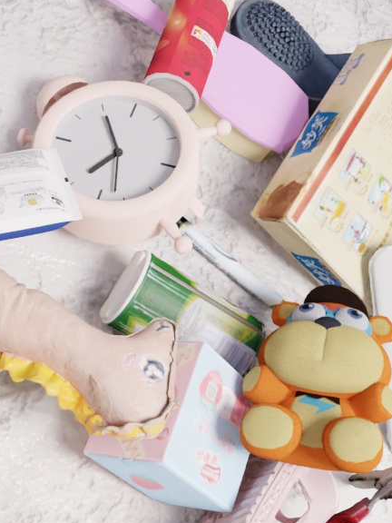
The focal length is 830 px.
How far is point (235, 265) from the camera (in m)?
0.73
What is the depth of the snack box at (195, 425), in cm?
62.0
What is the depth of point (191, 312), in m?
0.64
